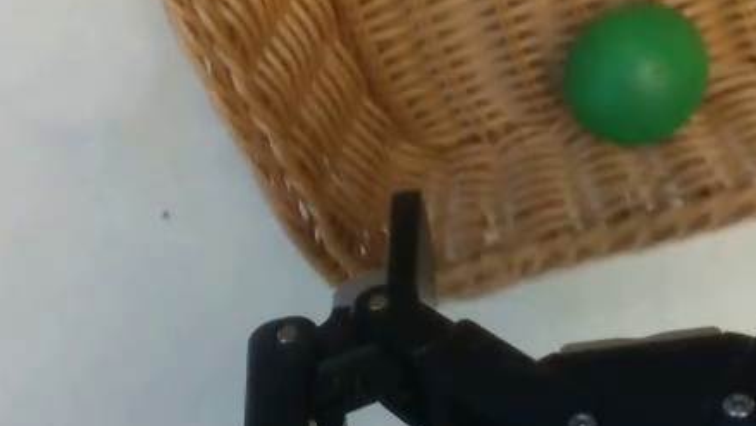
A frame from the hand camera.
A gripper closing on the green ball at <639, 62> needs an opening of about 43 mm.
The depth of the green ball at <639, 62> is 308 mm.
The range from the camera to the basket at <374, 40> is 345 mm.
